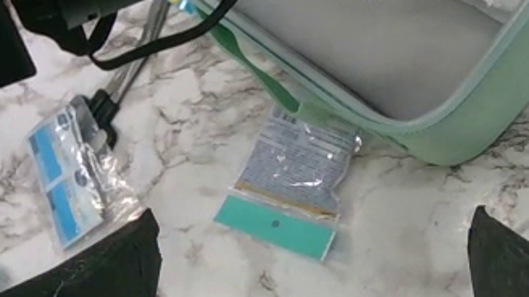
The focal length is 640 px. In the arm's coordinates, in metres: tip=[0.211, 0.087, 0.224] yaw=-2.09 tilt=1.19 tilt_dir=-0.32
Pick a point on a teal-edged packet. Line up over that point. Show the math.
Teal-edged packet: pixel (281, 200)
Spot straight below the gripper: (508, 279)
Gap right in the picture ≈ -0.130 m
Gap up in the picture ≈ 0.051 m
Picture right, in the arm's axes = (cos(yaw), sin(yaw)) = (cos(-2.09), sin(-2.09)) = (-0.496, -0.868)
Picture up, in the arm's axes = (-sin(yaw), cos(yaw)) = (0.868, -0.496)
Move = gap right × picture right + gap up × picture up = -0.130 × (-0.496, -0.868) + 0.051 × (0.868, -0.496) = (0.109, 0.088) m
Goal = tip + move = (0.211, 0.087) + (0.109, 0.088) = (0.320, 0.175) m
Distance to move = √(0.109² + 0.088²) = 0.140 m
Already lined up (within 0.02 m)? 0.140 ≥ 0.02, so no
